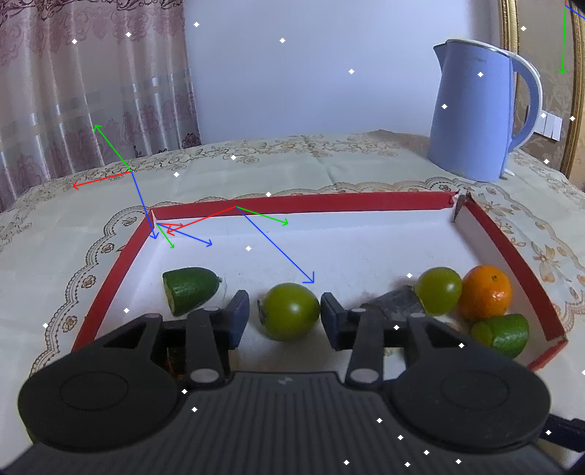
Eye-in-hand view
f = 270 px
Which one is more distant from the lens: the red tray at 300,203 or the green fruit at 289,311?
The farther one is the red tray.
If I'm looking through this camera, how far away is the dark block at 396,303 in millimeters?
Approximately 139 mm.
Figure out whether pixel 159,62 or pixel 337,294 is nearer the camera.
Pixel 337,294 is closer to the camera.
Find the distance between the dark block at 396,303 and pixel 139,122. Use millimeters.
That's roughly 1084 mm.
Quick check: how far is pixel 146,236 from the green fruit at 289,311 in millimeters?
About 157 mm apart.
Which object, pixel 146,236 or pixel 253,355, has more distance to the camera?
Pixel 146,236 is further away.
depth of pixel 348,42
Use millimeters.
Approximately 784 mm.
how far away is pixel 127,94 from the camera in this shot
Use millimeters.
Pixel 127,94 sits about 785 mm away.
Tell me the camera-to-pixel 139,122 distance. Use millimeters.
Estimated at 889 mm.
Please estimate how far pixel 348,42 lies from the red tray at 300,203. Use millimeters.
About 873 mm apart.
